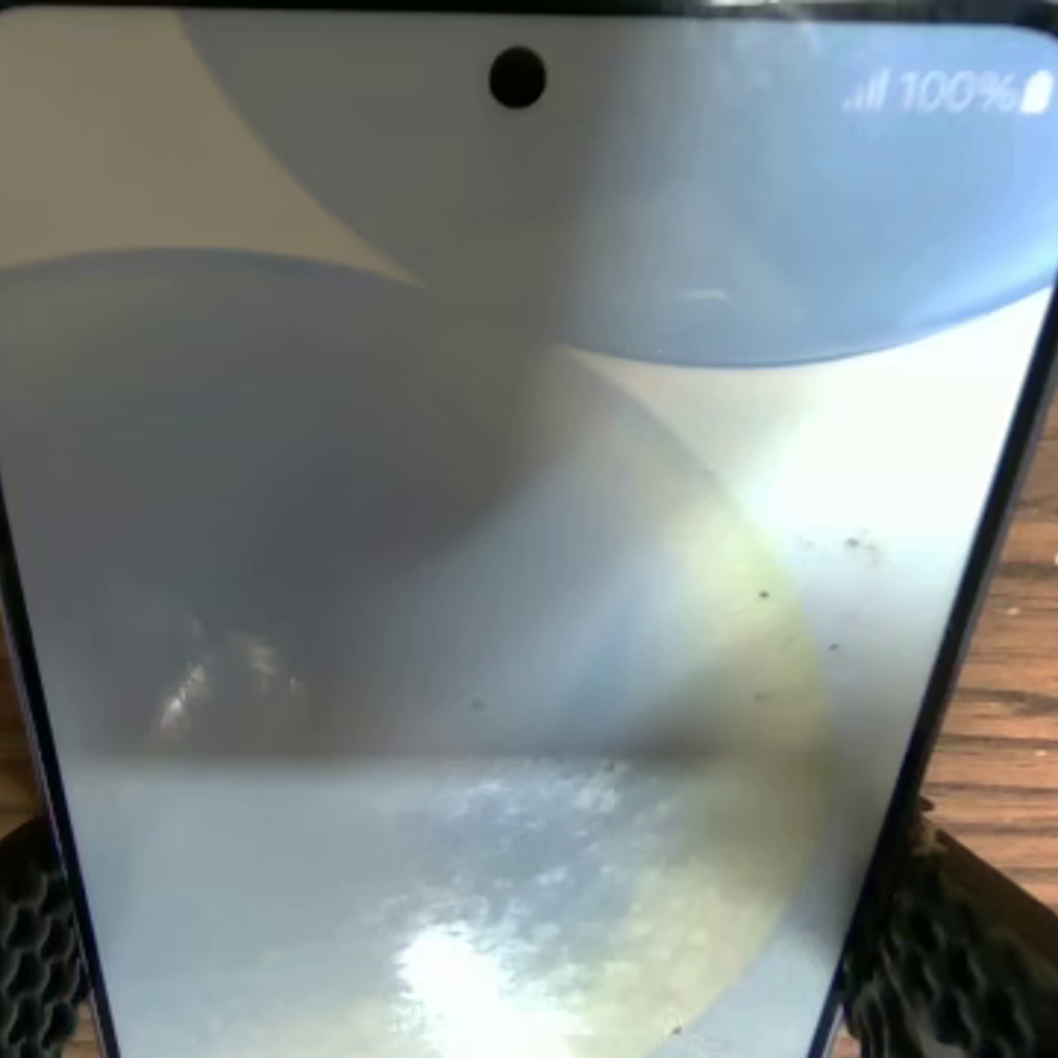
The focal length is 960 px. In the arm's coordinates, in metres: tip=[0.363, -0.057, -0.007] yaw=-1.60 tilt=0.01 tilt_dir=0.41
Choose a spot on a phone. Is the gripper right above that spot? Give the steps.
Phone: pixel (506, 327)
Going straight down, the gripper lands at: (419, 869)
Error right in the picture ~ 0.005 m
Error up in the picture ~ 0.057 m
Picture right, in the arm's axes = (cos(yaw), sin(yaw)) = (cos(-1.60), sin(-1.60)) = (-0.029, -1.000)
Picture up, in the arm's axes = (-sin(yaw), cos(yaw)) = (1.000, -0.029)
Move = error right * picture right + error up * picture up = 0.005 * (-0.029, -1.000) + 0.057 * (1.000, -0.029) = (0.057, -0.007) m
Target = tip + move = (0.363, -0.057) + (0.057, -0.007) = (0.420, -0.064) m
Length of the move = sqrt(0.057**2 + (-0.007)**2) = 0.057 m
Lined up (within 0.02 m)? 0.057 >= 0.02, so no
